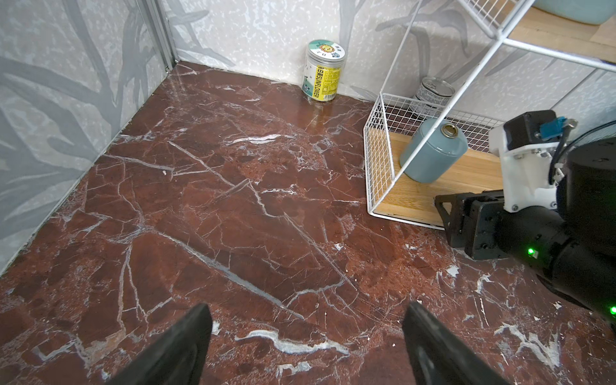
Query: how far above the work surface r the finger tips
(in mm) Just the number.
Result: 180
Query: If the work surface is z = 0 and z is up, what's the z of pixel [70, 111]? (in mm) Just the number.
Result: 28
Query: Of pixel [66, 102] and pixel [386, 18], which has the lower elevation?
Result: pixel [66, 102]
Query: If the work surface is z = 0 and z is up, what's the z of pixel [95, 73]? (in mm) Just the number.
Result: 45
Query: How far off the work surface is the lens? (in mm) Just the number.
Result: 286
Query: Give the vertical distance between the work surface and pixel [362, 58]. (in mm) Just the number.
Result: 65
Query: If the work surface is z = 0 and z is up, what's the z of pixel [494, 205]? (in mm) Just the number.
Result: 118
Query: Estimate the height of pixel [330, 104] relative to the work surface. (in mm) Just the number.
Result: 0
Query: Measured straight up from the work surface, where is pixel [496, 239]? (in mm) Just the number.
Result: 94
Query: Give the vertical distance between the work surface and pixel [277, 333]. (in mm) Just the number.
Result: 0
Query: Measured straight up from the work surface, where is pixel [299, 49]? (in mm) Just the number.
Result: 57
